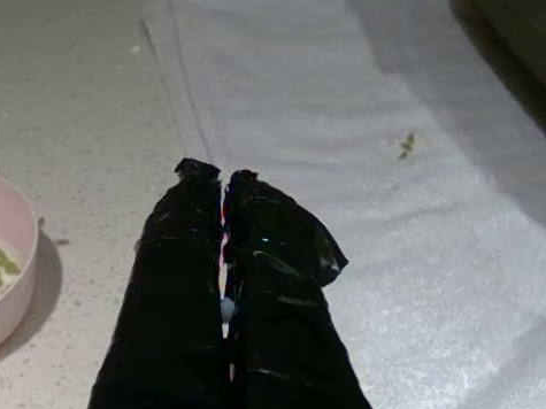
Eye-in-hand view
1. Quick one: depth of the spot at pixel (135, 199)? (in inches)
17.7 inches.
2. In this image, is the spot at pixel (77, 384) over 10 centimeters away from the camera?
Yes.
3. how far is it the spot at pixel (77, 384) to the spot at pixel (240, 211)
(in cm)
26.4 centimeters.
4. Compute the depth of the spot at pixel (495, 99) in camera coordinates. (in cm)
51.0 centimeters.
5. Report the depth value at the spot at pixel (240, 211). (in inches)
4.9 inches.
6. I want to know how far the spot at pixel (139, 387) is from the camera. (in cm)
8.6 centimeters.
